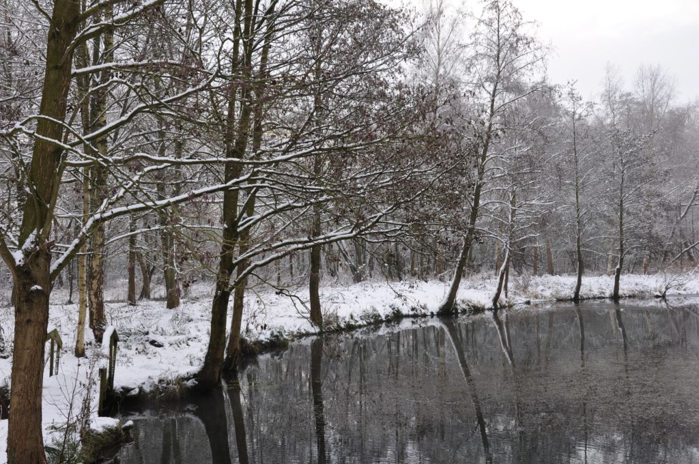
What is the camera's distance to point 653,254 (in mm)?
31016

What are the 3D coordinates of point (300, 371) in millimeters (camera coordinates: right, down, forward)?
(-1169, 3345, 12164)

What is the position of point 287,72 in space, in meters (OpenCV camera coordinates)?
(-0.70, -1.79, 5.70)

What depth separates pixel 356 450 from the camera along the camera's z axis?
7227 millimetres

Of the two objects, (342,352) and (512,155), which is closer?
(342,352)

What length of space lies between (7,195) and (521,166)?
17745 millimetres

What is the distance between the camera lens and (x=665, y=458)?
6.61m

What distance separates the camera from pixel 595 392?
9727 mm

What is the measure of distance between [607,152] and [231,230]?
2253cm

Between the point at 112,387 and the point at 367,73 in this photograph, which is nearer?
the point at 367,73

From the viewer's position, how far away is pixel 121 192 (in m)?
5.67

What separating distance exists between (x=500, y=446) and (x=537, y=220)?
55.4 ft

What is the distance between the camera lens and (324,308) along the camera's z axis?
18.5 meters

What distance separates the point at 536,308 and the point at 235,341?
16.3 metres

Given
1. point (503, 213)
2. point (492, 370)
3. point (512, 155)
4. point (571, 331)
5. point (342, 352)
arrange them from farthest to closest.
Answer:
point (503, 213) > point (512, 155) > point (571, 331) > point (342, 352) > point (492, 370)

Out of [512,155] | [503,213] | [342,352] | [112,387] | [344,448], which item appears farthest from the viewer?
[503,213]

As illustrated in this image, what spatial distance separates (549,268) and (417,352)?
2240 cm

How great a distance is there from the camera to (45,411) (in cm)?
746

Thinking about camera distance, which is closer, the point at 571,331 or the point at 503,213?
the point at 571,331

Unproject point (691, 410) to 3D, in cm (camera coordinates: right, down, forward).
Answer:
(572, 299, 850)

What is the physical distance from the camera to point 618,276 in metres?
26.8

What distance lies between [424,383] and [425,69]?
14728mm

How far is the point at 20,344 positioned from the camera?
506 cm
